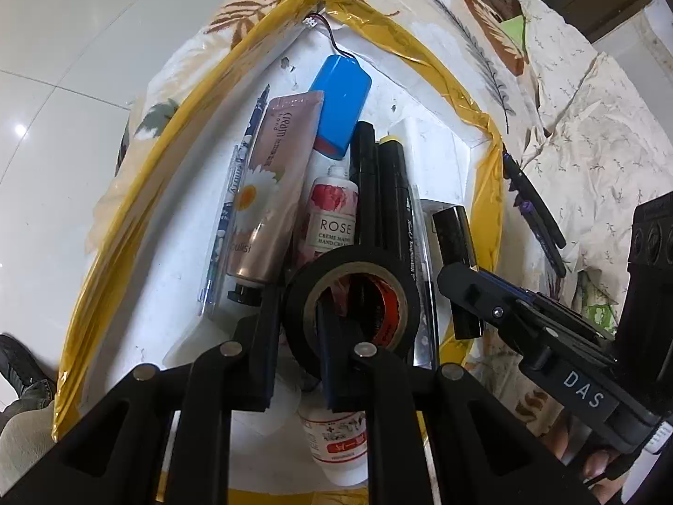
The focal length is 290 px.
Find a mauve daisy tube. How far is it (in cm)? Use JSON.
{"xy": [265, 205], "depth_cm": 12.9}
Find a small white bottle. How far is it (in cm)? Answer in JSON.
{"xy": [337, 436], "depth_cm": 10.4}
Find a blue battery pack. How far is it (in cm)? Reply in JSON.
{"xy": [343, 81], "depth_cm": 16.0}
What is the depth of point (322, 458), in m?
0.10
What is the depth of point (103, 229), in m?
0.13
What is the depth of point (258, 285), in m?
0.12
